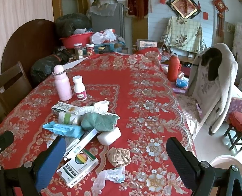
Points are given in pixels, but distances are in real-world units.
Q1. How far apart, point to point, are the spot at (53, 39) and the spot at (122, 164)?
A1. 169.5 cm

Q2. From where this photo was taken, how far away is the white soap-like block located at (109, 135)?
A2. The camera is 32.7 cm from the white soap-like block located at (109, 135).

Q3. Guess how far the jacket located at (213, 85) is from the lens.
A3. 67.2 cm, roughly.

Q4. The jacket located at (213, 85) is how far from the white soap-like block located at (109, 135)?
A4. It comes to 77.4 cm.

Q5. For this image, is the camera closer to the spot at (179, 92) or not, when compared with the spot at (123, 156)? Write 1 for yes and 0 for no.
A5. 0

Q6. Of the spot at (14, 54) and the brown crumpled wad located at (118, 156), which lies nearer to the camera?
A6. Pretty sure it's the brown crumpled wad located at (118, 156).

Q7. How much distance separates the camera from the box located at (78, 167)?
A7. 25.2 cm.

